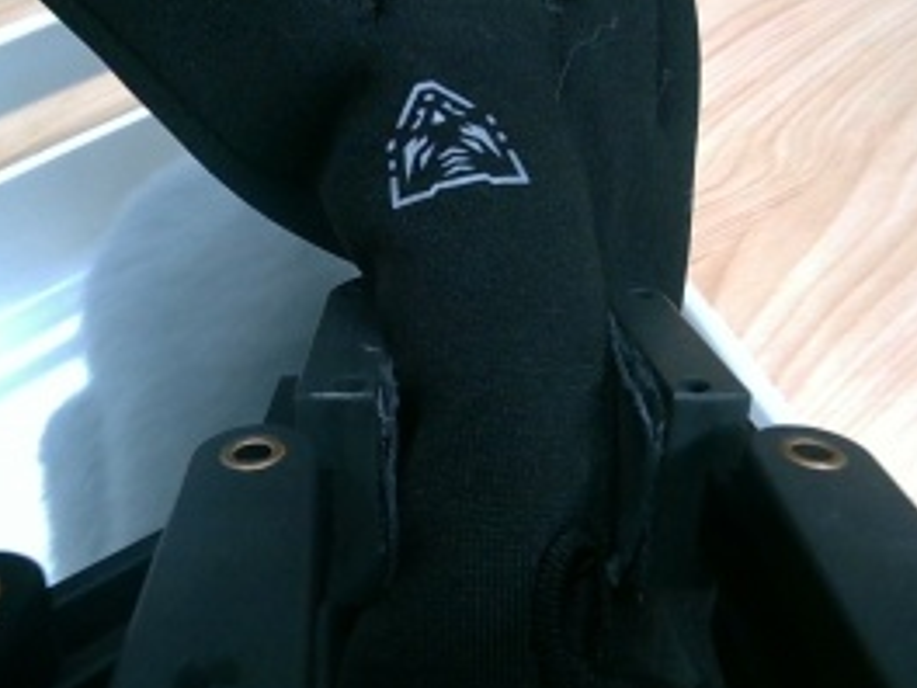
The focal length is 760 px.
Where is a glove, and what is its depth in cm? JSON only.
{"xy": [428, 88], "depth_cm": 9.9}
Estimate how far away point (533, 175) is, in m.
0.10
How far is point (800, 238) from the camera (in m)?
0.30
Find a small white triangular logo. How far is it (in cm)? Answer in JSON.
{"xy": [449, 151], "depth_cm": 9.6}
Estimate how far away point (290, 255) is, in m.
0.27
